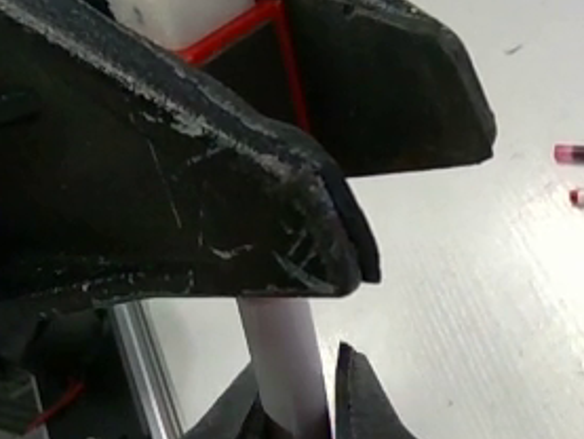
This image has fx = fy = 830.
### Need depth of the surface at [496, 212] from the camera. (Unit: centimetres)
51.7 cm.

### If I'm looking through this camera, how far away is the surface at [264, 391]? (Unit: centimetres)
11.0 cm.

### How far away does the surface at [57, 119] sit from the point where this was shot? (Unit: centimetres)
8.0 cm.

